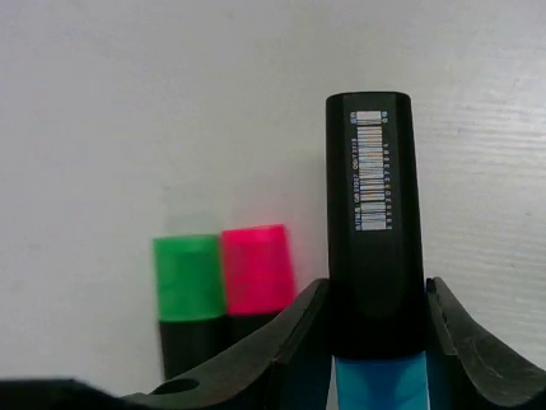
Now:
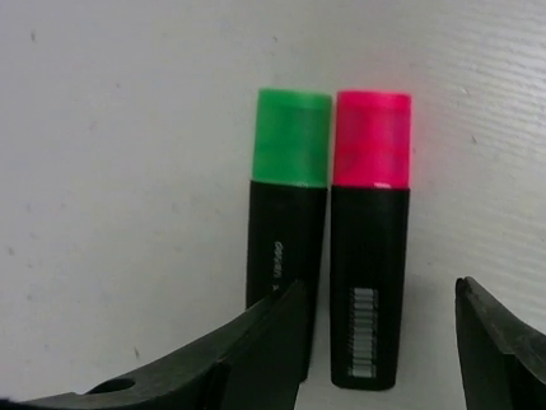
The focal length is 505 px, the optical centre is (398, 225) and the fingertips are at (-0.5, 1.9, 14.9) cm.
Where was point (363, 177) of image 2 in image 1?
[251, 304]
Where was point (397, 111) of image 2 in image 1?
[274, 241]
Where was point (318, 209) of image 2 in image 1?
[220, 336]
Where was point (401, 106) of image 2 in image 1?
[277, 236]
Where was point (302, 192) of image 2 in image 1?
[201, 326]
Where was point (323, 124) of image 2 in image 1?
[214, 261]
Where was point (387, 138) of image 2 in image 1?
[268, 266]
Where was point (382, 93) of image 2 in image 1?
[260, 229]
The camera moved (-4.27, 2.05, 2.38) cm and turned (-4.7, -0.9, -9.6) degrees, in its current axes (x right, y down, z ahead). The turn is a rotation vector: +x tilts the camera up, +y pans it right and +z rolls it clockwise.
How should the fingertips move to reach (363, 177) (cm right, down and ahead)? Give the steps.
Same point in image 1: (251, 304)
Lens distortion: small
Without the rotation = (251, 304) rotated by (4.7, 0.9, 9.6) degrees = (253, 237)
Disparity in x = 253 − 363 = -110 px
Pixels from centre = 253 − 398 = -145 px
Depth = (focal length × move right − pixels from centre × move ahead) / disparity = (505 × (-4.27) − (-145) × 2.38) / (-110) = (-2156.35 − (-345.1)) / (-110) = -1811.25 / (-110) = 16.5 cm
Right of the camera = (x − centre x) × depth / focal length = (363 − 398) × 16.5 / 505 = -1.1 cm
Down from the camera = (y − centre y) × depth / focal length = (177 − 225) × 16.5 / 505 = -1.6 cm
From the fingertips = (right, down, depth) − fingertips = (-1.1, -1.6, 16.5) − (-0.5, 1.9, 14.9) = (-0.6, -3.5, 1.6) cm
Between the fingers? no
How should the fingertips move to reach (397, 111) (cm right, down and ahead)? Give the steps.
Same point in image 1: (274, 241)
Lens distortion: small
Without the rotation = (274, 241) rotated by (4.7, 0.9, 9.6) degrees = (285, 180)
Disparity in x = 285 − 397 = -112 px
Pixels from centre = 285 − 398 = -113 px
Depth = (focal length × move right − pixels from centre × move ahead) / disparity = (505 × (-4.27) − (-113) × 2.38) / (-112) = (-2156.35 − (-268.94)) / (-112) = -1887.41 / (-112) = 16.9 cm
Right of the camera = (x − centre x) × depth / focal length = (397 − 398) × 16.9 / 505 = 0.0 cm
Down from the camera = (y − centre y) × depth / focal length = (111 − 225) × 16.9 / 505 = -3.8 cm
From the fingertips = (right, down, depth) − fingertips = (0.0, -3.8, 16.9) − (-0.5, 1.9, 14.9) = (0.5, -5.7, 2.0) cm
Between the fingers? no
